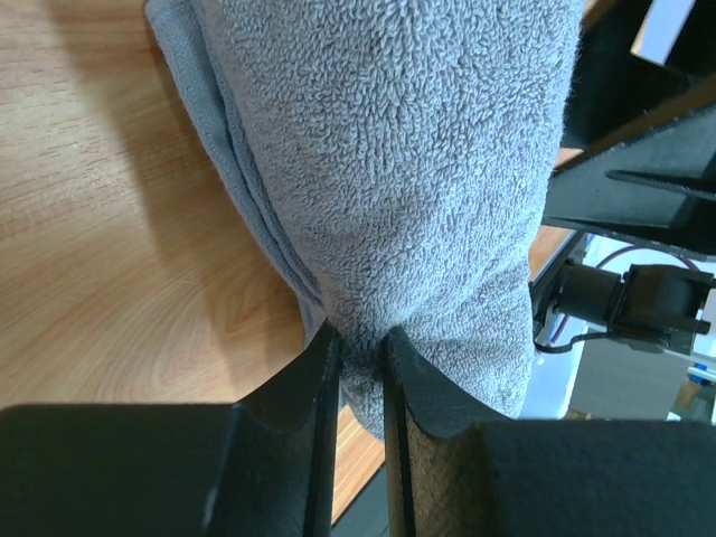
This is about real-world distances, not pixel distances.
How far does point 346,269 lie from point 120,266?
0.06 metres

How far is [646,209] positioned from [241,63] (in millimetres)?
149

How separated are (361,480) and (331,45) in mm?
259

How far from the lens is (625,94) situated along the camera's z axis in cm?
22.0

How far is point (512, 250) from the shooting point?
0.436 ft

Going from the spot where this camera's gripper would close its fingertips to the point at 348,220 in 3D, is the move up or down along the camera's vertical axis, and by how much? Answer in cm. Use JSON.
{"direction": "up", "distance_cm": 3.3}

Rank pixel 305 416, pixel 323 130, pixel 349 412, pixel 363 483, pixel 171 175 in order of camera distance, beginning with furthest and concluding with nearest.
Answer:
pixel 363 483 > pixel 349 412 > pixel 171 175 > pixel 323 130 > pixel 305 416

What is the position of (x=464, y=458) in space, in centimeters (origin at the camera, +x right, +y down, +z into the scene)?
(0.9, 1.7, 3.9)

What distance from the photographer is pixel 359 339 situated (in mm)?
124

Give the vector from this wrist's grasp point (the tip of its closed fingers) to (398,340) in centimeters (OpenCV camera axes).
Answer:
(1.0, -0.2, -3.0)

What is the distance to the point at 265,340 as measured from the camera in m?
0.17

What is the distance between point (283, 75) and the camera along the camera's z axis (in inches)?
3.78

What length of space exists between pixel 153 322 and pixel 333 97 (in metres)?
0.09

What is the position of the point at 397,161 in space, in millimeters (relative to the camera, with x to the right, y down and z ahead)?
(7, -26, 102)

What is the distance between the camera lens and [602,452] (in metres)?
0.03

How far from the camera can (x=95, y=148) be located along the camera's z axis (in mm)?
106

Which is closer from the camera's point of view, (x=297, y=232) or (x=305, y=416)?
(x=305, y=416)

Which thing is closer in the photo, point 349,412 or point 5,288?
point 5,288

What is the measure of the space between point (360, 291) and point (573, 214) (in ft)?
0.32

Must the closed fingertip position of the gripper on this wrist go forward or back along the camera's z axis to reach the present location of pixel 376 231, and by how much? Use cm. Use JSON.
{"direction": "back", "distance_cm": 4.0}

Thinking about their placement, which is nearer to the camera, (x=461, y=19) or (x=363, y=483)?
(x=461, y=19)

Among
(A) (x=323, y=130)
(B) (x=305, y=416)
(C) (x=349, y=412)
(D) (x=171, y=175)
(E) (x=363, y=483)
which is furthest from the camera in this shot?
(E) (x=363, y=483)

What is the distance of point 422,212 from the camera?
10.8cm

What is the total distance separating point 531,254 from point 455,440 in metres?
0.42

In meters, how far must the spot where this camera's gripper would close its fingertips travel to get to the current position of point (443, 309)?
0.03

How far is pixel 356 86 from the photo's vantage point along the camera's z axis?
9.3 cm

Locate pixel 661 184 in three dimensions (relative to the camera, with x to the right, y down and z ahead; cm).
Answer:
(10.4, -3.1, 15.1)
